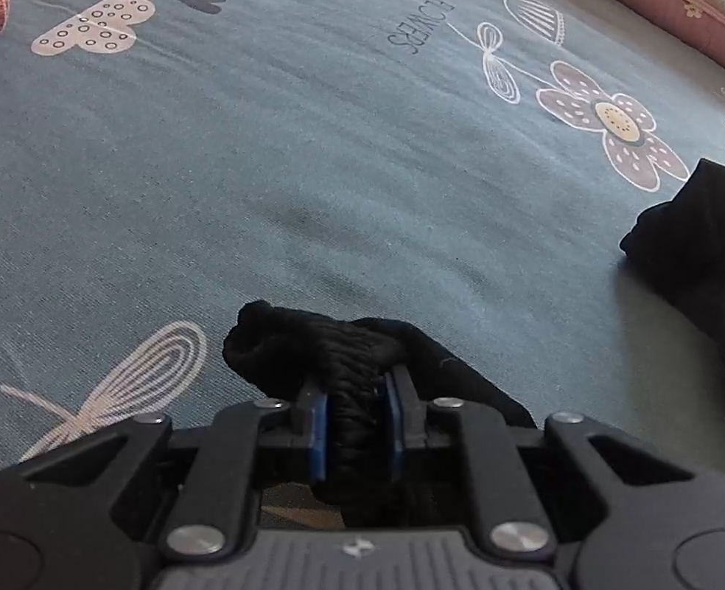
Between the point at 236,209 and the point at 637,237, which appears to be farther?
the point at 637,237

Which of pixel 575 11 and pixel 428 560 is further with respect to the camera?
pixel 575 11

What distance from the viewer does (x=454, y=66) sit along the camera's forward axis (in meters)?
0.43

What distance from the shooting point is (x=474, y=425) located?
97 mm

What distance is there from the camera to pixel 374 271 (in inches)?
11.35

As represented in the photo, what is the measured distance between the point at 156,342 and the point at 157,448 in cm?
15.9

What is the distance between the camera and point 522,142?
39.5 cm

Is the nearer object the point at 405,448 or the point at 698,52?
the point at 405,448

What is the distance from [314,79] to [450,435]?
0.33 m

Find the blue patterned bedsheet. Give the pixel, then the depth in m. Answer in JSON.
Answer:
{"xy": [246, 135], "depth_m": 0.319}

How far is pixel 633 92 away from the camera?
0.53 m

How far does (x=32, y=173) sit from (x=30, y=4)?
0.21 meters

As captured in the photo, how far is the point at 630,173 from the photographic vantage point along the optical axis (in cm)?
42.3

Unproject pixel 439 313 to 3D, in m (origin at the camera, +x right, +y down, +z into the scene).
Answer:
(0.040, 0.010, 0.285)

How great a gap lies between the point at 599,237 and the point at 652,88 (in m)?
0.34

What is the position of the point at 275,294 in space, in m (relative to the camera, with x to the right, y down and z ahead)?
(-0.042, 0.000, 0.266)

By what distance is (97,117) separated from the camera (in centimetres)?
29.8

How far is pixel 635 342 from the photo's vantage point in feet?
1.02
